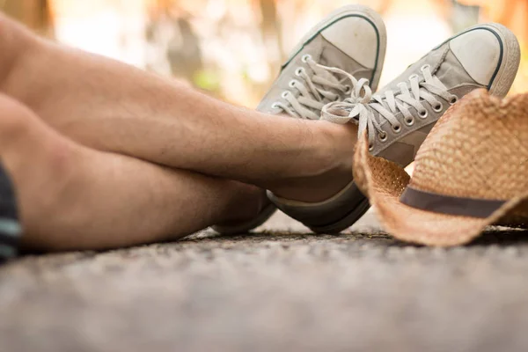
**How big is the grey sneaker at 413,110 along its longest side (metres)? Leave out the unit.**
0.276

**Longest visible extent of the shoe sole at 494,89 (metres)? Leave out the unit.**
0.258

